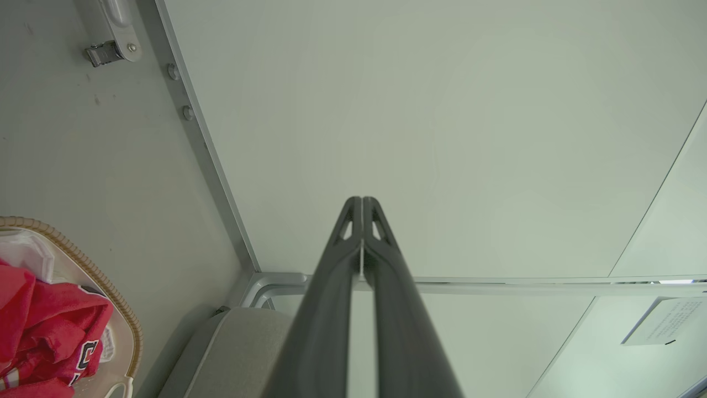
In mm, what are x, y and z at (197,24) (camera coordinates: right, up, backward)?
(-319, 333, -534)

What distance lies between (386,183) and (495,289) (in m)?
0.512

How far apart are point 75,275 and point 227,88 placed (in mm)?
443

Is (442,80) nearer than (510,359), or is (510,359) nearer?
(442,80)

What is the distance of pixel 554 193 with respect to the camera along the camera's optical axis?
2.106ft

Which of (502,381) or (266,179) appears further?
(502,381)

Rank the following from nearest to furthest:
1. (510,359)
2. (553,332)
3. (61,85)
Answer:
(61,85)
(553,332)
(510,359)

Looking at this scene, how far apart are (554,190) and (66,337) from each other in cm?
90.0

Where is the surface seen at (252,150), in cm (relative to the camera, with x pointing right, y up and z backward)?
(-25.7, 9.8, -68.2)

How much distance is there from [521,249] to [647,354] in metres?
0.844

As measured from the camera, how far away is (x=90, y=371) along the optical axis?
33.9cm

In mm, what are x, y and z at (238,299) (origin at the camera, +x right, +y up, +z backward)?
(-406, -389, -933)

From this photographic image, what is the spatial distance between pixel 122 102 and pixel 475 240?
35.27 inches

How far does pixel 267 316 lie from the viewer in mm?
671

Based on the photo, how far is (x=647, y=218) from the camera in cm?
64.9

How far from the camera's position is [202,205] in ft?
2.474

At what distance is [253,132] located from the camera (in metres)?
0.656

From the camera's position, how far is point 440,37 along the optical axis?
19.73 inches

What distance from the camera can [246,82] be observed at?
23.20 inches

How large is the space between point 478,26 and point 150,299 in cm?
86.7

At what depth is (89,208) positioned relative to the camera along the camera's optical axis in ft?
1.481

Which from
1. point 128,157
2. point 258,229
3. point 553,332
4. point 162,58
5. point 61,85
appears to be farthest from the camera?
point 553,332

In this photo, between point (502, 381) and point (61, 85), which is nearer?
point (61, 85)
